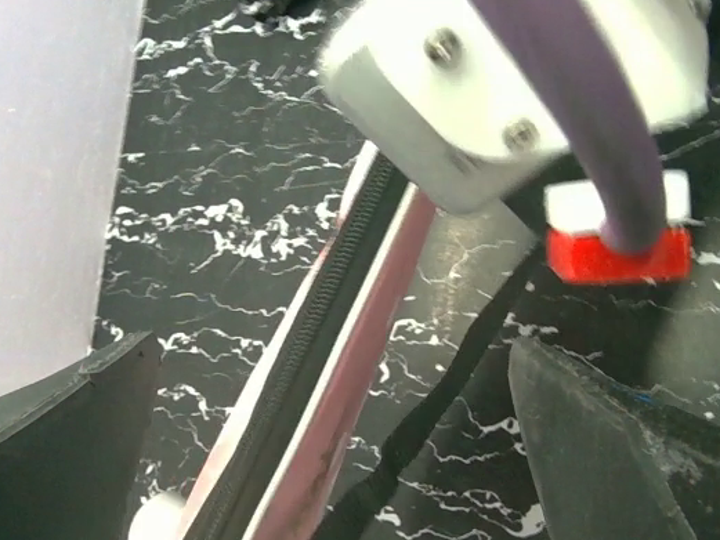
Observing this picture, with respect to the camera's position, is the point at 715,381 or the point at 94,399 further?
the point at 715,381

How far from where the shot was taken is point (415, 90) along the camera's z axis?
0.10 metres

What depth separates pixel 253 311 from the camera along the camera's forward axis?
1.843 feet

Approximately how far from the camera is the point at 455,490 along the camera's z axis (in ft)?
1.43

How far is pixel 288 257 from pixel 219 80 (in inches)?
8.74

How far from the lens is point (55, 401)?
0.316 ft

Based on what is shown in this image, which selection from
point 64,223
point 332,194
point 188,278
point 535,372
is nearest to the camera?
point 535,372

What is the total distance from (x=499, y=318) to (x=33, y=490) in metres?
0.38

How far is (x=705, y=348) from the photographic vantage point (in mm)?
364

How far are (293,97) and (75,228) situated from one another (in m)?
0.31

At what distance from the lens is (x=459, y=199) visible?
110 mm

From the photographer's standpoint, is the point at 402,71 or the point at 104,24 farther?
the point at 104,24

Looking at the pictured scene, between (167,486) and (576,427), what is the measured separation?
56.9 centimetres

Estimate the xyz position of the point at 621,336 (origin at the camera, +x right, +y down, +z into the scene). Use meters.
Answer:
(0.168, 0.043, 0.390)

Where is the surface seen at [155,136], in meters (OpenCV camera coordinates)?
(-0.234, -0.153, 0.678)

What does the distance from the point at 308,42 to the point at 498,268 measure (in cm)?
29.1

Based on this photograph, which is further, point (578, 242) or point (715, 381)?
point (715, 381)

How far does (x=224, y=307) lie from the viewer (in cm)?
58.2

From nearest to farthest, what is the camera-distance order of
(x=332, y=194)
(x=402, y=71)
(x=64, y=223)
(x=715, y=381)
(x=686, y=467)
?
(x=686, y=467)
(x=402, y=71)
(x=715, y=381)
(x=332, y=194)
(x=64, y=223)

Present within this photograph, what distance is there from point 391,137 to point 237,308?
1.611 ft

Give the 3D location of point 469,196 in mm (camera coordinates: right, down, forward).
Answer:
(20, -13, 110)

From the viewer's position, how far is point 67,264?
66.9 cm

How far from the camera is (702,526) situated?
0.237 ft
